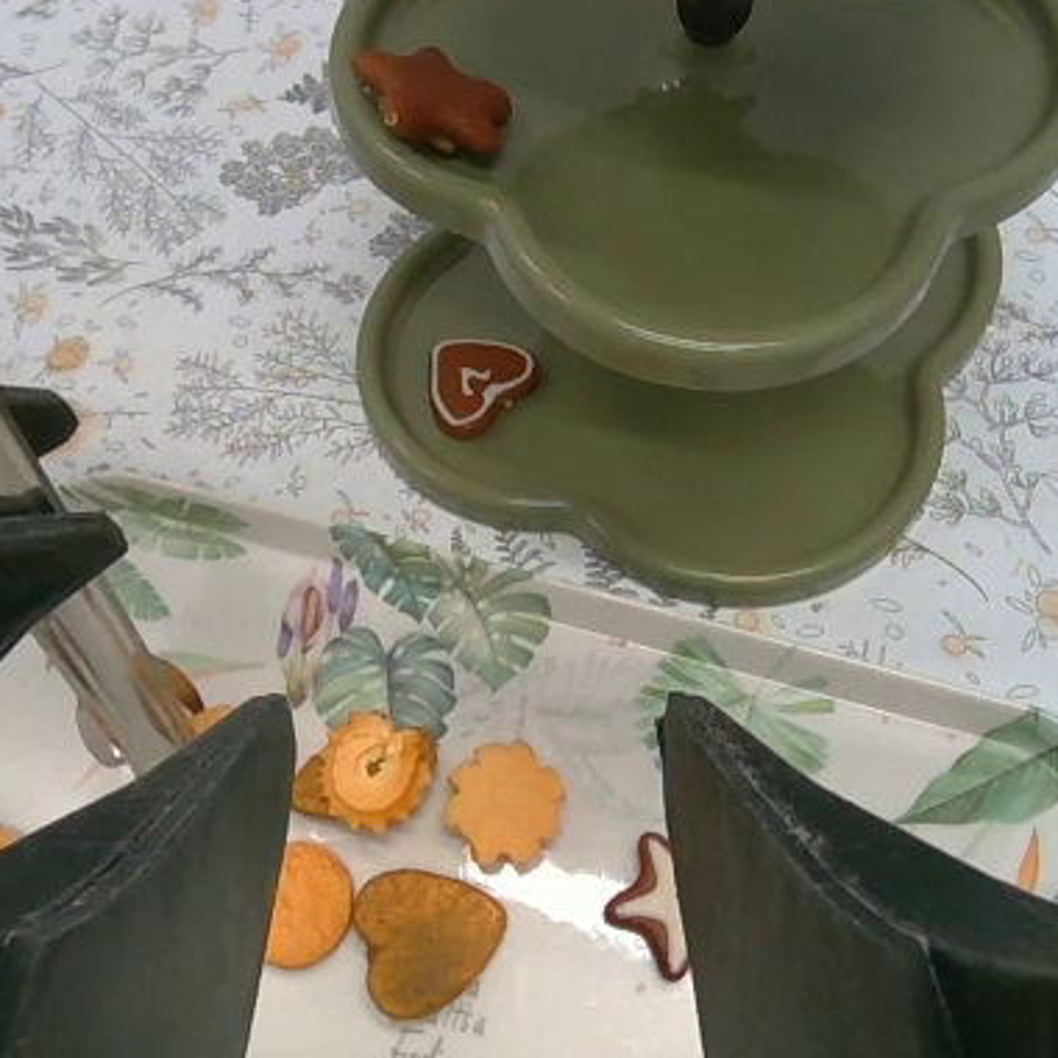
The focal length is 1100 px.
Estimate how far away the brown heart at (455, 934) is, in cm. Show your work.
Real span ≈ 4.8 cm
Endpoints: (368, 953), (505, 924)
Apparent span = √((505 - 368)² + (953 - 924)²) = 140 px
Depth = focal length · real span / apparent span = 1100 · 4.8 / 140 = 37.7 cm
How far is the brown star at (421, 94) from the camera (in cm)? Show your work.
Real span ≈ 4.9 cm
Endpoints: (353, 70), (503, 124)
Apparent span = √((503 - 353)² + (124 - 70)²) = 159 px
Depth = focal length · real span / apparent span = 1100 · 4.9 / 159 = 33.9 cm
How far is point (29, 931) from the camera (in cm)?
7.2
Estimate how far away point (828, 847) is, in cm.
9.1
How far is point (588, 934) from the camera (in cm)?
38.0
